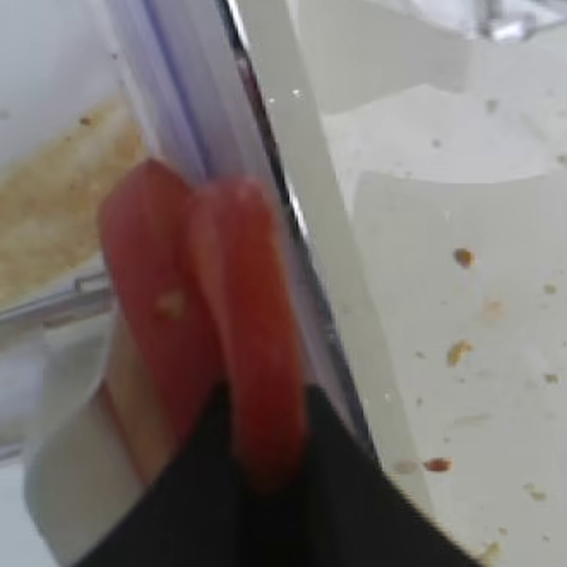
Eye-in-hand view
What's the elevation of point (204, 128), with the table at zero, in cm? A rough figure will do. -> 0
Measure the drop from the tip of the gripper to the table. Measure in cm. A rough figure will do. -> 6
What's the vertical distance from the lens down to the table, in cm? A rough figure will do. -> 15
